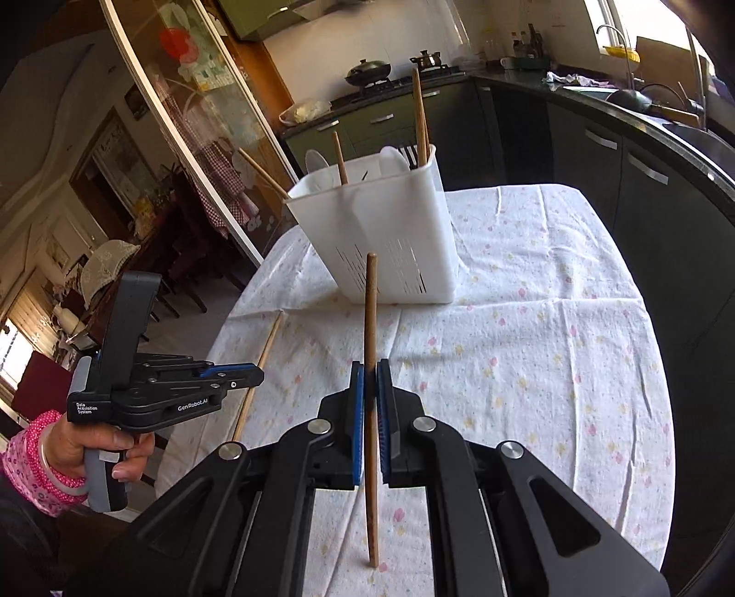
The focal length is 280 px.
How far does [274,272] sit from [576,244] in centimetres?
47.6

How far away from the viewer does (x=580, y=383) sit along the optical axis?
184 mm

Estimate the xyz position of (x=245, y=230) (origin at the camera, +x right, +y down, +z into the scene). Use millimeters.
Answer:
(-554, -338, 1200)

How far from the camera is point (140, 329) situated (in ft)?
0.45

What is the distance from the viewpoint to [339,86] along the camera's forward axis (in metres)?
1.72

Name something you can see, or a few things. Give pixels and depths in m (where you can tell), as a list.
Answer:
- darker chopstick (371,316): 0.142 m
- glass sliding door (197,120)
- counter (617,112)
- basket (391,239): 0.250 m

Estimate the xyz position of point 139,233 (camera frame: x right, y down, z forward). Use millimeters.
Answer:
(-1752, -543, 1636)

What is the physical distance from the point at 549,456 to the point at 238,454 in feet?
0.71

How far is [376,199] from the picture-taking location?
0.718 feet

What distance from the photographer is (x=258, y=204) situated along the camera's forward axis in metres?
1.34

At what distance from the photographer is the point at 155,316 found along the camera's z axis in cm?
238.2

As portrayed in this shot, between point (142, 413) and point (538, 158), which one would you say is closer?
point (142, 413)

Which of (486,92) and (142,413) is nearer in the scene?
(142,413)

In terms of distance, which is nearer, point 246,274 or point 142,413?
point 142,413

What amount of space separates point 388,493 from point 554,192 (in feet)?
1.54

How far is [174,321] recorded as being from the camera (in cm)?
216.9

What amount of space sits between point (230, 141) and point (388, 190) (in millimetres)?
1373

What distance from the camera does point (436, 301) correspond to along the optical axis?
0.993ft
